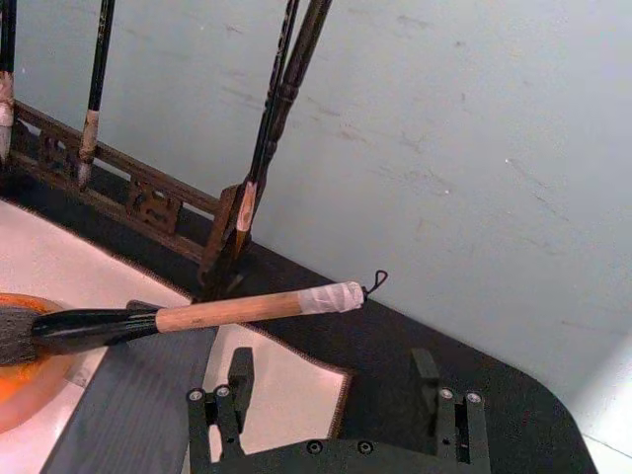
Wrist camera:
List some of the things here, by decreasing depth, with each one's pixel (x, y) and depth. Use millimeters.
1. beige placemat: [39, 258], 336 mm
2. wooden brush stand: [132, 194], 325 mm
3. beige placemat: [296, 397], 305 mm
4. large calligraphy brush: [25, 336], 229 mm
5. orange bowl: [25, 389], 226 mm
6. gray cloth strip: [131, 418], 207 mm

